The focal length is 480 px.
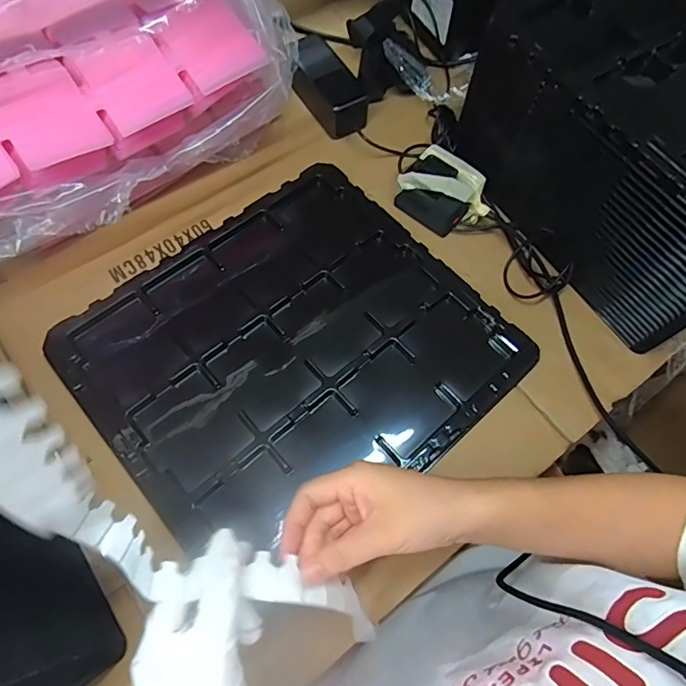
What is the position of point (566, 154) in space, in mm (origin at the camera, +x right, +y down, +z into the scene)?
(216, -182, 468)

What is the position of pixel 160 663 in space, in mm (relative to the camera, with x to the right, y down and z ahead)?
(-111, 195, 294)

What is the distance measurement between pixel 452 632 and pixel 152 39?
0.58m

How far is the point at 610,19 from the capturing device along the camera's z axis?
47.1 cm

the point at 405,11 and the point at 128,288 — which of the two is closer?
the point at 128,288

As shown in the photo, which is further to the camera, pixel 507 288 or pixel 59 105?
pixel 507 288

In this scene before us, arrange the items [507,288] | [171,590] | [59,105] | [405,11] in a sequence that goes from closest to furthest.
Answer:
1. [171,590]
2. [59,105]
3. [507,288]
4. [405,11]

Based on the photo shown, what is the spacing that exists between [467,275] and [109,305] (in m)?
0.39

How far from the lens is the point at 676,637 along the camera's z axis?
0.819 ft

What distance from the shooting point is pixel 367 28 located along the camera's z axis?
62.7cm

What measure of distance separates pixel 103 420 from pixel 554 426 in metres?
0.43

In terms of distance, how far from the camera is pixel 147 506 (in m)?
0.43

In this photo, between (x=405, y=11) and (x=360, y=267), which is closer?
(x=360, y=267)

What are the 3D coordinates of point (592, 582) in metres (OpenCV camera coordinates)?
(0.167, 0.161, 0.325)

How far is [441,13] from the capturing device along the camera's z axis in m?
0.62

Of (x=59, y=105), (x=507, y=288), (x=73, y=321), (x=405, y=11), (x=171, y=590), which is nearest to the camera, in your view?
(x=171, y=590)

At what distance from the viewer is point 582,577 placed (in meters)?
0.34

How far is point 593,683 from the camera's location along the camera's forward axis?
0.826 ft

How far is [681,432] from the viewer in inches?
38.37

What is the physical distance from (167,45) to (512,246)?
0.41m

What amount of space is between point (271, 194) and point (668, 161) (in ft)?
1.27

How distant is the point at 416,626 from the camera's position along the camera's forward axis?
1.400 ft

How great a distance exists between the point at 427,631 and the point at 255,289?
36.5 cm
